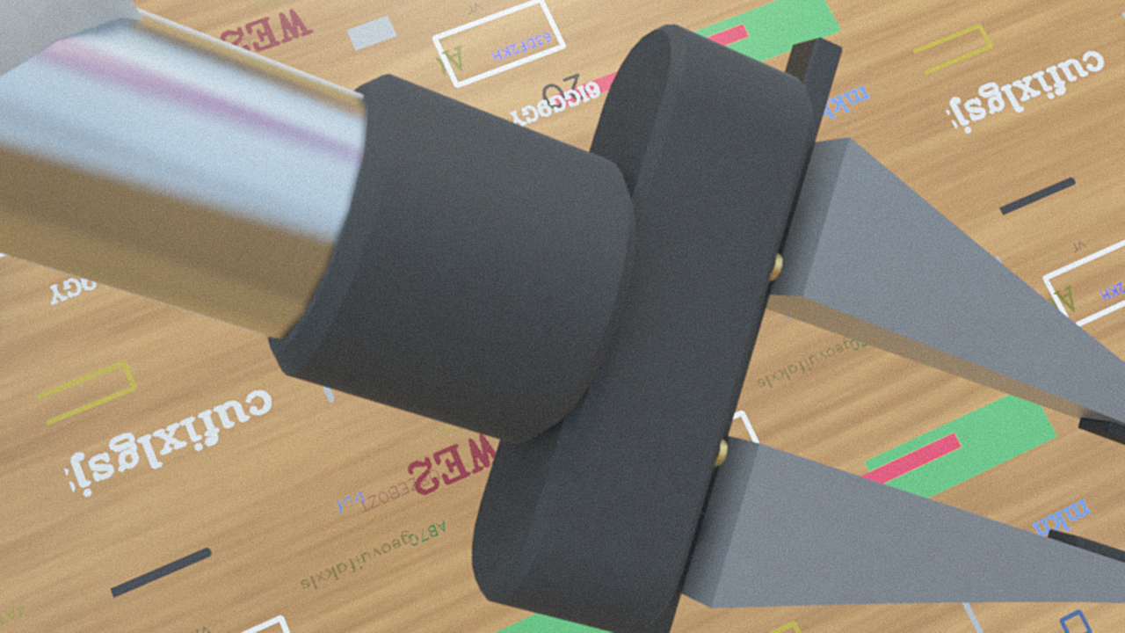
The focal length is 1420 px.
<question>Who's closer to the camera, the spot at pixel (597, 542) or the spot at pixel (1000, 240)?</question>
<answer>That's the spot at pixel (597, 542).</answer>
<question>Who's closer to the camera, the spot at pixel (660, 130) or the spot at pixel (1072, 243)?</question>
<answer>That's the spot at pixel (660, 130).</answer>
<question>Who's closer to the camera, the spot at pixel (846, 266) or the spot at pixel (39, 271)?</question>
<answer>That's the spot at pixel (846, 266).</answer>
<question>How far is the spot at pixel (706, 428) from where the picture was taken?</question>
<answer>Estimated at 24.2 centimeters.</answer>
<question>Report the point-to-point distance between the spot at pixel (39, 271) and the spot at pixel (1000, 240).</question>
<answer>My estimate is 39.5 centimeters.</answer>
